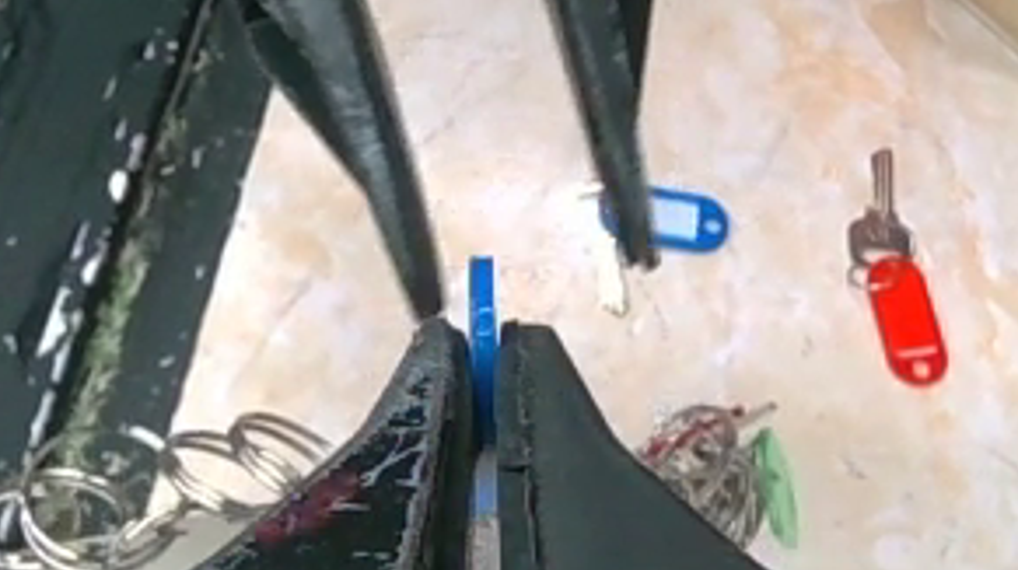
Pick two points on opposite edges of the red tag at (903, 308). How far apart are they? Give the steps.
Physical size ≈ 4.7 cm
Edges: (890, 261), (925, 386)
Size in the image = √((925 − 890)² + (386 − 261)²) = 130 px
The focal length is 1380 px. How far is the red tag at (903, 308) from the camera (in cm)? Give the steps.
Depth = focal length × physical size / size in the image = 1380 × 4.7 / 130 = 49.9 cm
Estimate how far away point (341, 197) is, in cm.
50.8
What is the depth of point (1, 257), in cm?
48.7
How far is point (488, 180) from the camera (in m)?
0.51
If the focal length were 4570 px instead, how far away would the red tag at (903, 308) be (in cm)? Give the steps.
Depth = focal length × physical size / size in the image = 4570 × 4.7 / 130 = 165.2 cm
